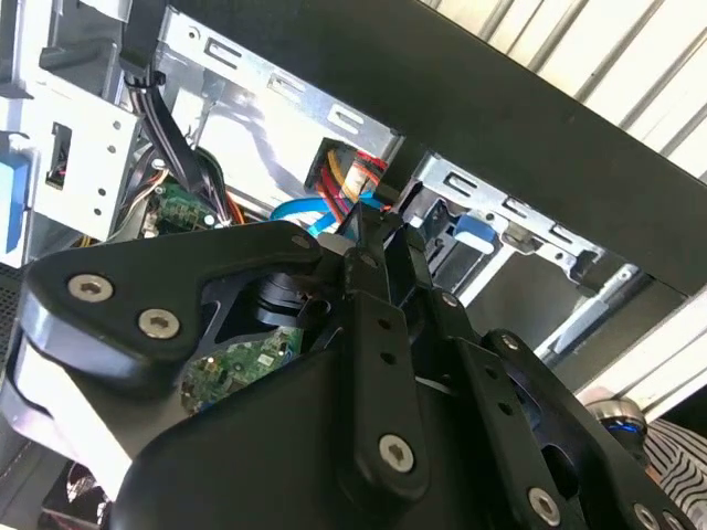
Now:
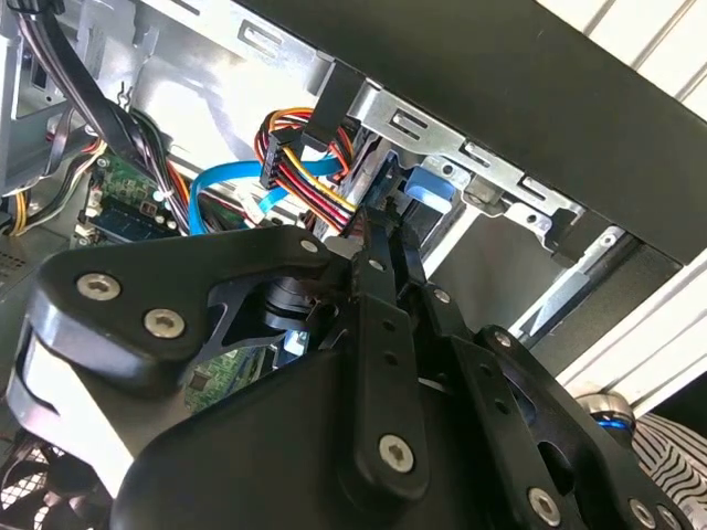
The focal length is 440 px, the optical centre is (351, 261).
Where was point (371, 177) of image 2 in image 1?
[421, 219]
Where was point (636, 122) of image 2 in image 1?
[648, 184]
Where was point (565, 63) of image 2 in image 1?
[591, 141]
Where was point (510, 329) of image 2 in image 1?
[538, 345]
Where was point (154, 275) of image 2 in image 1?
on the gripper
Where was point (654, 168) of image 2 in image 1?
[663, 220]
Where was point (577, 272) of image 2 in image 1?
[597, 300]
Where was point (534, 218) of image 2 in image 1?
[561, 255]
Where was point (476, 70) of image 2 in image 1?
[520, 146]
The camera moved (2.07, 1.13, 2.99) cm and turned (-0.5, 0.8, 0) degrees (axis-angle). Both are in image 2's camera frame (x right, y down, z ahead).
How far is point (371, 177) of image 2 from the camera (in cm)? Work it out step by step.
Match in image 1: (421, 219)
Lens distortion: small
Corrected for the turn = (421, 219) rotated by (0.5, -0.8, 0) degrees = (415, 215)
Parallax in x = 415 - 371 = 44 px
Pixels from centre = 415 - 351 = 64 px
Depth = (focal length * move right - pixels from centre * move ahead) / parallax = (440 * 2.07 - 64 * 2.99) / 44 = (910.8 - 191.36) / 44 = 719.44 / 44 = 16.4 cm
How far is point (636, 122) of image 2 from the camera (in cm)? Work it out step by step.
Match in image 1: (648, 184)
Lens distortion: small
Corrected for the turn = (648, 184) rotated by (0.5, -0.8, 0) degrees = (640, 181)
Parallax in y = 181 - 122 = 59 px
Pixels from centre = 181 - 261 = -80 px
Depth = (focal length * move down - pixels from centre * move ahead) / parallax = (440 * 1.13 - (-80) * 2.99) / 59 = (497.2 - (-239.2)) / 59 = 736.4 / 59 = 12.5 cm
